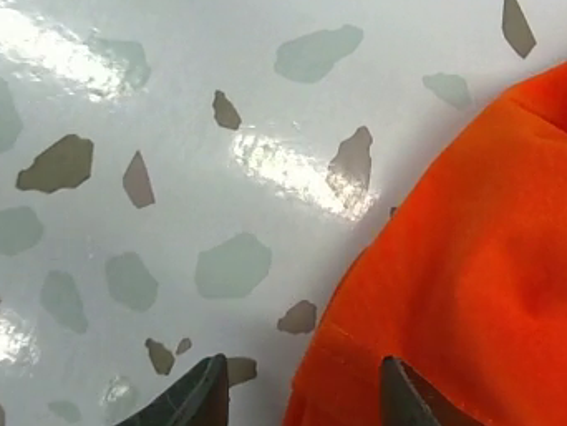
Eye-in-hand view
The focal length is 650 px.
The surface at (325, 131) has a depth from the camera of 17.3 centimetres.
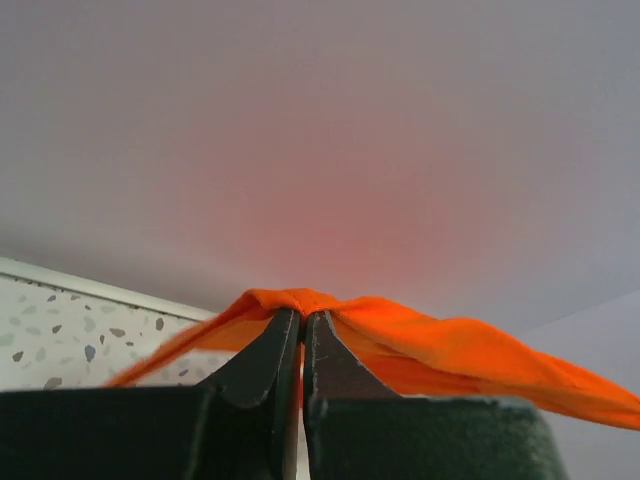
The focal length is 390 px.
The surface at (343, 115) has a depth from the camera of 37.5 centimetres.
